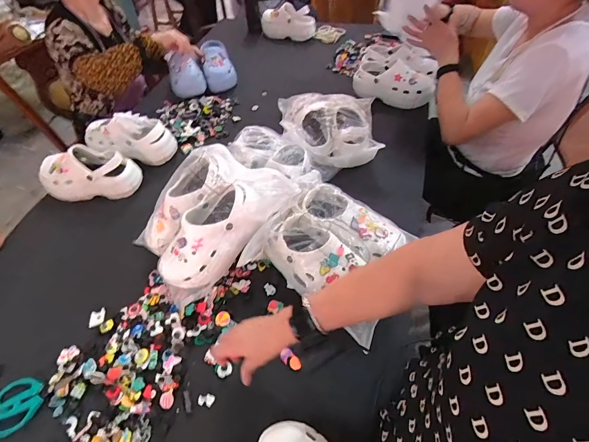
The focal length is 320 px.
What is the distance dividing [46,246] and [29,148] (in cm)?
200.3

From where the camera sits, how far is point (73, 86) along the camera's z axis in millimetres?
1167

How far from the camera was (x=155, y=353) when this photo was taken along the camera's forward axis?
608mm

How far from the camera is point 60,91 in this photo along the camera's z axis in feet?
4.22

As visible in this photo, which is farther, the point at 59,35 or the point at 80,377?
the point at 59,35

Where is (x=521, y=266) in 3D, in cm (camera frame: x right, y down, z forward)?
(17.1, 3.4, 24.4)

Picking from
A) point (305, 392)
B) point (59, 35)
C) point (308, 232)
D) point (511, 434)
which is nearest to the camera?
point (511, 434)

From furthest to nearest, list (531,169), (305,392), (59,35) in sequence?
1. (531,169)
2. (59,35)
3. (305,392)

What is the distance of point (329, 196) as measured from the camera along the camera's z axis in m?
0.73

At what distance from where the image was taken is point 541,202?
0.25 metres

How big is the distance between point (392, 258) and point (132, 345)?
0.51m

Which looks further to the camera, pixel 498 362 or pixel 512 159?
pixel 512 159

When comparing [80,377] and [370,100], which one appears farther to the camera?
[370,100]

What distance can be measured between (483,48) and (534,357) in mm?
1296

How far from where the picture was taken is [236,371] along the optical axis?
58.7cm

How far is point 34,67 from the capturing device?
1236 mm

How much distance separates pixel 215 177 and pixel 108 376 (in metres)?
0.41

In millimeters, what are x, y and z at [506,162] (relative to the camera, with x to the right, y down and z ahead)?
(682, -190, 1043)

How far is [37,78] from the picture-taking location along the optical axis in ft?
4.22

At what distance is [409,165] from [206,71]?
79.3 centimetres

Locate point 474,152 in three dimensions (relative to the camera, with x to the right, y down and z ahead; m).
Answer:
(0.584, -0.223, 1.048)

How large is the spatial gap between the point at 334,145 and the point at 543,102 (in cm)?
53.6

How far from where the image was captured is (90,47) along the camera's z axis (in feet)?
3.25
